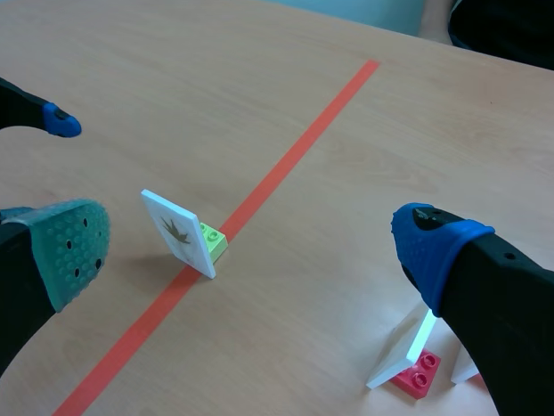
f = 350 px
Looking at the point at (13,90) and the point at (116,167), the camera sits closer to the point at (13,90).
Looking at the point at (296,382) and the point at (124,91), the camera sits closer to the point at (296,382).
Looking at the point at (0,230) and the point at (312,26), the camera sits closer to the point at (0,230).
The z-distance from the camera to the point at (533,408) is 6.5 centimetres.
The distance from the point at (124,91) to the point at (13,90) is 26.0 centimetres.
A straight line from the point at (312,26) to the point at (116,167) would be 40.4 centimetres long.
